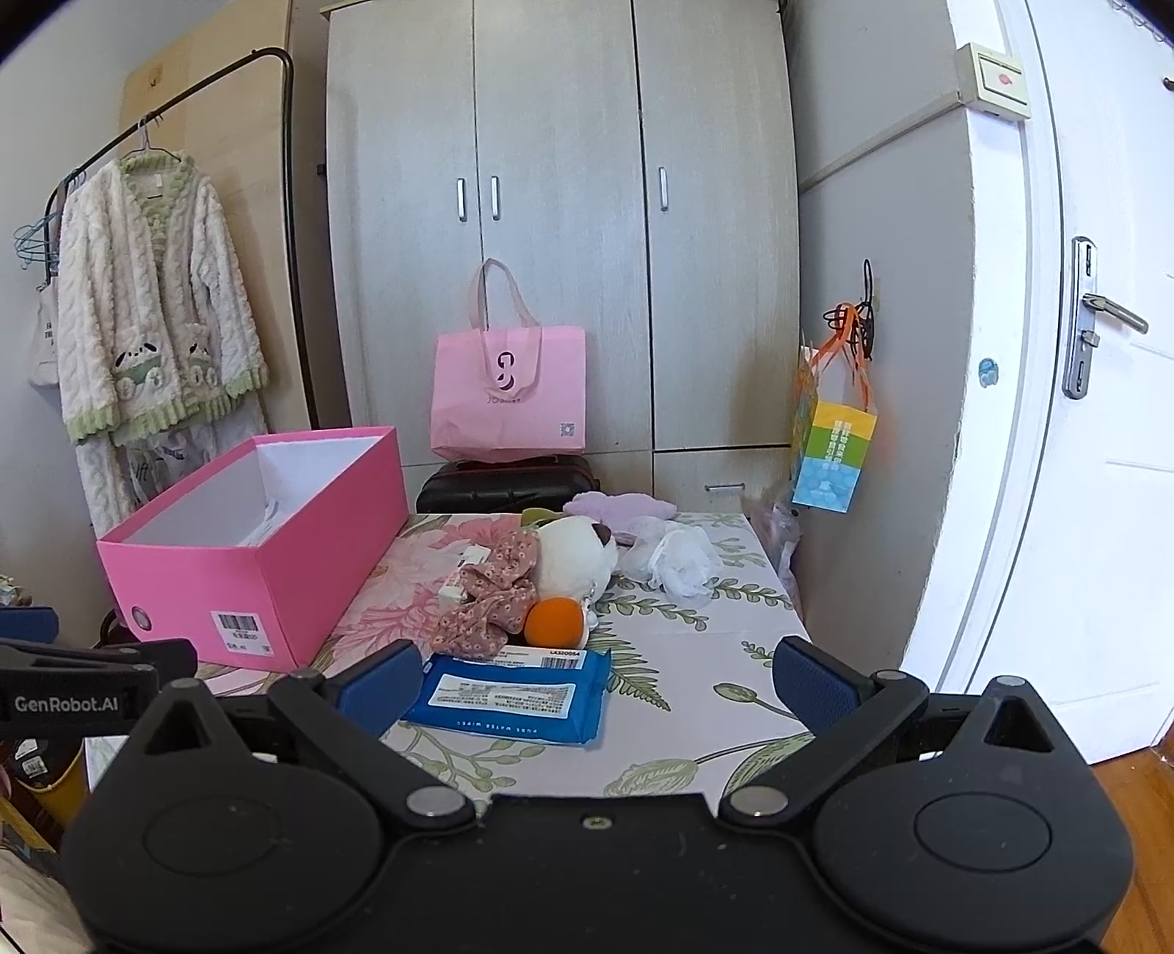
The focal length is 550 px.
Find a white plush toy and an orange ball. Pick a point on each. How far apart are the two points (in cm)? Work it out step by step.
White plush toy: at (577, 562), depth ≈ 40.1 cm
Orange ball: at (555, 621), depth ≈ 36.6 cm
Gap across the image ≈ 4.0 cm
Depth gap = 40.1 - 36.6 = 3.5 cm
Straight-line distance = √(gap across the image² + depth gap²) = √(4.0² + 3.5²) = 5.3 cm
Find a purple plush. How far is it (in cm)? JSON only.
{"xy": [624, 508], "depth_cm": 54.8}
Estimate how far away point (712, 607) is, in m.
0.438
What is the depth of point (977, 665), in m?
0.706
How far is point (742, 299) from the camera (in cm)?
111.2
